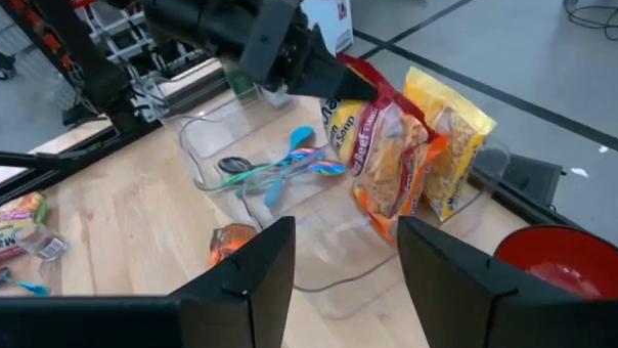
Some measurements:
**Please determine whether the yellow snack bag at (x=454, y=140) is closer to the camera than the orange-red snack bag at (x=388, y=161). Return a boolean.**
false

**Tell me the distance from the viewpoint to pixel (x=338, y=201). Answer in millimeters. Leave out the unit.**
465

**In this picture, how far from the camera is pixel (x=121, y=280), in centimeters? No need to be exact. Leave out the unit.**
46

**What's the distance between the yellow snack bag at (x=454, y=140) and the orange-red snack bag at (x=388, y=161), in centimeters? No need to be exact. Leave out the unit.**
10

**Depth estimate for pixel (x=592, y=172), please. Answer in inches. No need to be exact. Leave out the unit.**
51

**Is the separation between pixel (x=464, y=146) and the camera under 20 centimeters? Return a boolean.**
false

